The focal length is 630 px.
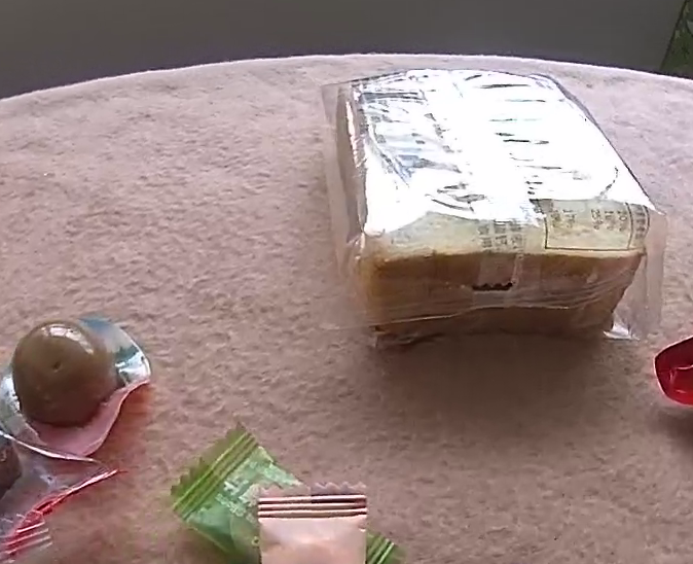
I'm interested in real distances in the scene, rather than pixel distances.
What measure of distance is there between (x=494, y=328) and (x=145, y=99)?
0.185 metres

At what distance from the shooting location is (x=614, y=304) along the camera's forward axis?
0.556ft

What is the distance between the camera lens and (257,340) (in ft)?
0.542

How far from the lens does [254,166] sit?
8.89 inches

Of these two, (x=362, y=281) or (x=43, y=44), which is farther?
(x=43, y=44)

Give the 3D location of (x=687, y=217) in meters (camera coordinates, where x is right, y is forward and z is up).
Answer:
(0.139, 0.235, 0.033)

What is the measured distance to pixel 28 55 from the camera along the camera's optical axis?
24.41 inches

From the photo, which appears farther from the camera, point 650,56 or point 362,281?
point 650,56

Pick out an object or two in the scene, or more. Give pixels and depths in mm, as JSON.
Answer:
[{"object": "pink tablecloth", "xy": [600, 459], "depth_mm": 143}]

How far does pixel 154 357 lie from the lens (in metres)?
0.158

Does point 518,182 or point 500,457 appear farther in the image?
point 518,182

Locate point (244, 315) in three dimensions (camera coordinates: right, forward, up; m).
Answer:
(-0.028, 0.171, -0.009)

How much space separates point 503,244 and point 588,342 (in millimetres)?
49

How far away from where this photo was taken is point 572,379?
163 mm

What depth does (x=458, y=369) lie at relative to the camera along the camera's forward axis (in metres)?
0.162

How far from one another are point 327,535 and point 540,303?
0.081 metres

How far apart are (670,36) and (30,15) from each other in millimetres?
847

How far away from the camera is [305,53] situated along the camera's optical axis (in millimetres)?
729
